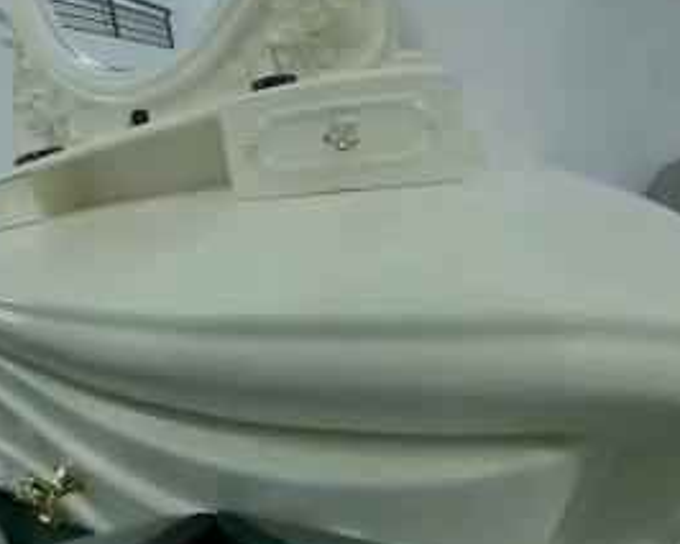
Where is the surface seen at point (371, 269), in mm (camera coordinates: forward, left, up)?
(112, -9, 1)

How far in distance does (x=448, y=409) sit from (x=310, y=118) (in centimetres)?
22.8

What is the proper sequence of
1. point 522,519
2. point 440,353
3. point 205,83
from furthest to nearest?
1. point 205,83
2. point 522,519
3. point 440,353

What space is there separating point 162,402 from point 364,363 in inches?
2.71

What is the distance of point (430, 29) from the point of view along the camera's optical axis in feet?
1.415

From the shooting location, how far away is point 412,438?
97 millimetres

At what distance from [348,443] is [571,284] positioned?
0.067 meters

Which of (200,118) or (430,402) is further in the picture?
(200,118)

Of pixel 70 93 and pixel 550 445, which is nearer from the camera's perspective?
pixel 550 445

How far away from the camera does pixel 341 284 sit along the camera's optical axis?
10.1 centimetres

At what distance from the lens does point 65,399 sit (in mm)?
113

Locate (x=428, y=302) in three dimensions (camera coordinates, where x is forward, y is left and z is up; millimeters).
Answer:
(88, -20, -7)

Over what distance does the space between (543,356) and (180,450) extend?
0.327 feet

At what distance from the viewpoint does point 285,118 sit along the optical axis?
0.867 ft

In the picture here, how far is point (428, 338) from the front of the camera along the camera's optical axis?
8.1 centimetres

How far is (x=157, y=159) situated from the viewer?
0.472m

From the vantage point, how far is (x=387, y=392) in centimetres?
8.1

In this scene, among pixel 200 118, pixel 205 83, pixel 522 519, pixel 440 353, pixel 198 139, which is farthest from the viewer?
pixel 205 83

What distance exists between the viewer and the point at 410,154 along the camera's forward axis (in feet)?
0.890

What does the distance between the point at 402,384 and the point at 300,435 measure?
0.126ft

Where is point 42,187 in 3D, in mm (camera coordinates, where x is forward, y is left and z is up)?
(477, 446, 150)

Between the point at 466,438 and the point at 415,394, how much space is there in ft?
0.081
